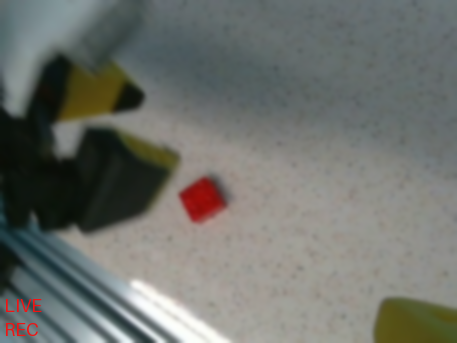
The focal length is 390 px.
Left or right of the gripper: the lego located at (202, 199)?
right
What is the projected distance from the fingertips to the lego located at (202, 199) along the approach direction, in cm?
23.7
